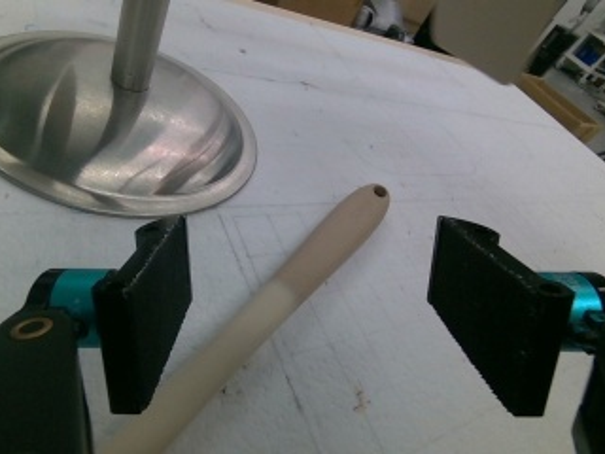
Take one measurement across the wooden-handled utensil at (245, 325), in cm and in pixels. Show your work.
Real size ~ 1.4 cm
Endpoints: (235, 315), (264, 343)
Size in pixels = sqrt((264 - 235)**2 + (343 - 315)**2) = 40 px
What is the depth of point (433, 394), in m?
0.17
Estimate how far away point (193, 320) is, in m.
0.15
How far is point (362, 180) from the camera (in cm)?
26.2
